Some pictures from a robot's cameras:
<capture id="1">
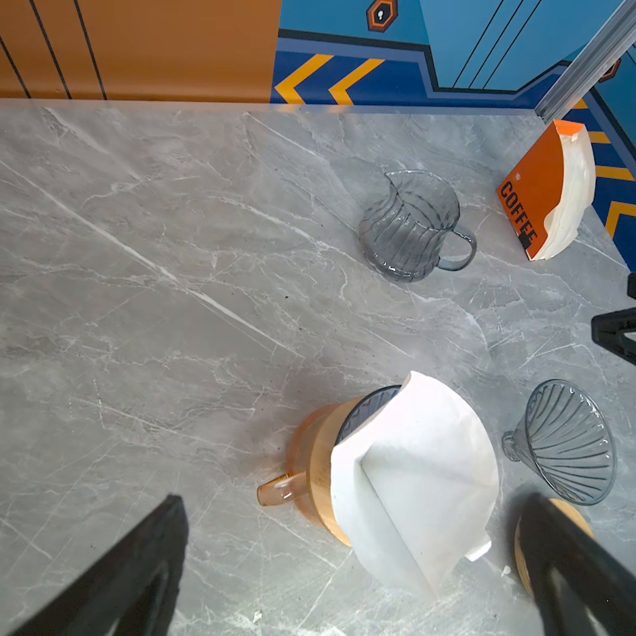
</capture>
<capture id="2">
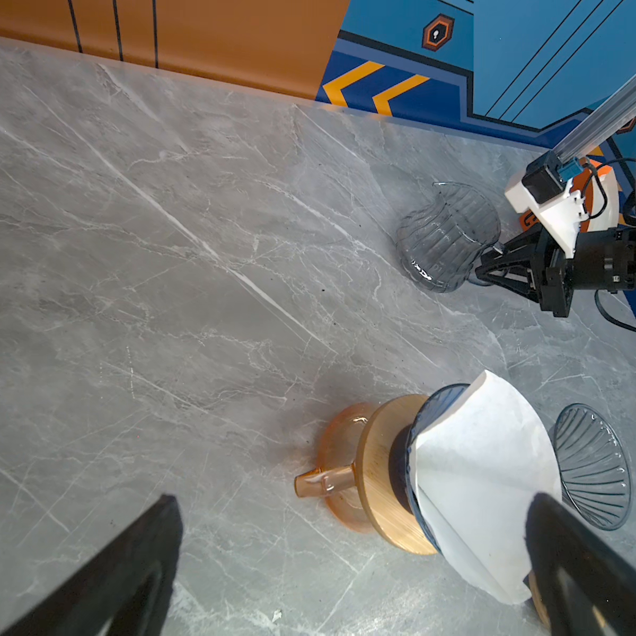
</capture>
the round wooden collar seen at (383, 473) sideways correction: Right: 2.0cm
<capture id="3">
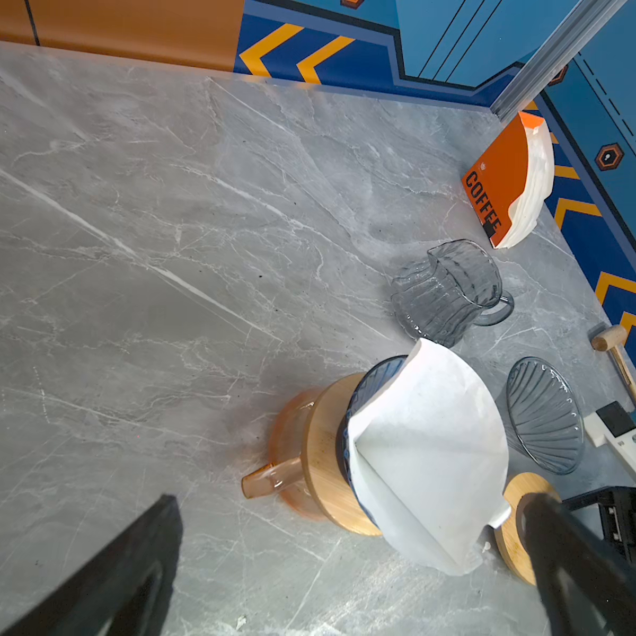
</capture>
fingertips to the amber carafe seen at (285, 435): 22.4cm
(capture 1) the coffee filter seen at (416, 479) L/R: Right
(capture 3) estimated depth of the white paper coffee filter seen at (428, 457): 23.0cm
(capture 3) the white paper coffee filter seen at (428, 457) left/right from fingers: Right: 4.8cm
